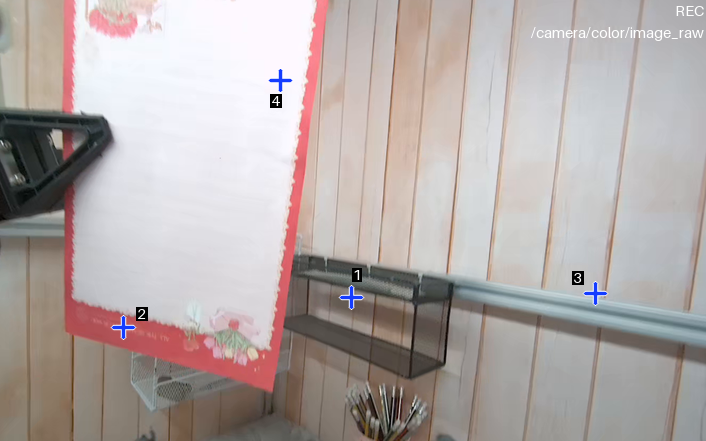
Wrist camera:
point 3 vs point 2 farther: point 3
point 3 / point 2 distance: 579 mm
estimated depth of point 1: 766 mm
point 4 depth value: 220 mm
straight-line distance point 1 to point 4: 595 mm
